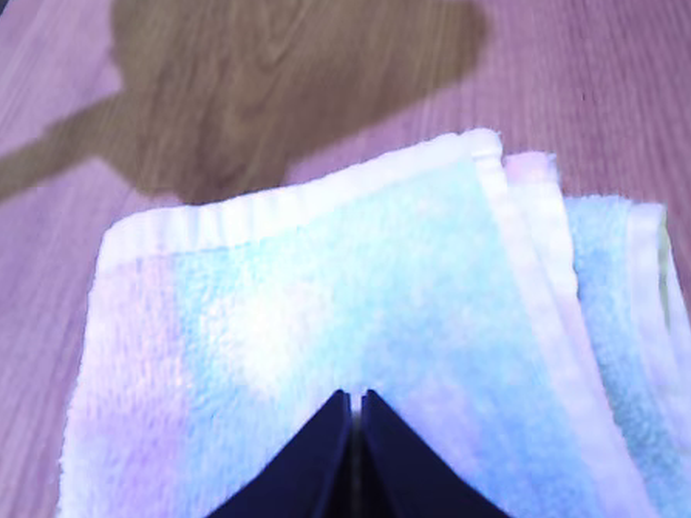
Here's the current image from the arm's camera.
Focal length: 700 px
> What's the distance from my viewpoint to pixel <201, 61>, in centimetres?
The camera is 23.6 centimetres from pixel <201, 61>.
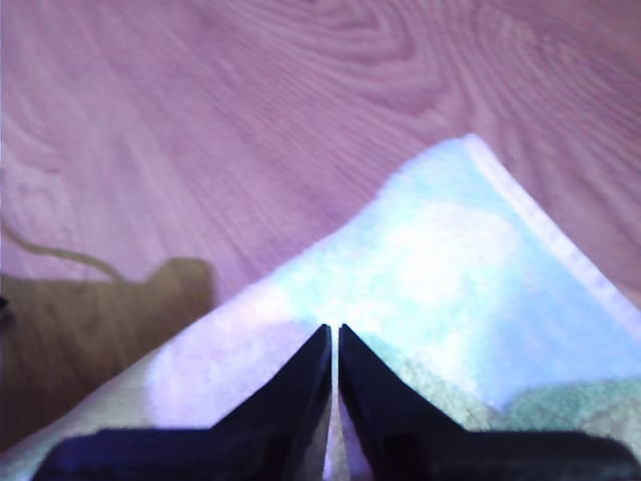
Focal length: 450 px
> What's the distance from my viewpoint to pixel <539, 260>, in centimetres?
The camera is 14.8 centimetres from pixel <539, 260>.
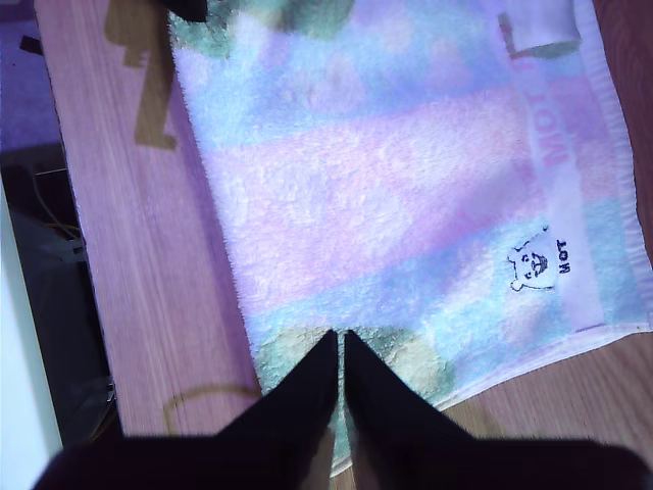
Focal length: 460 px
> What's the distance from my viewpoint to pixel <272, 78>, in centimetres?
The camera is 23.9 centimetres from pixel <272, 78>.
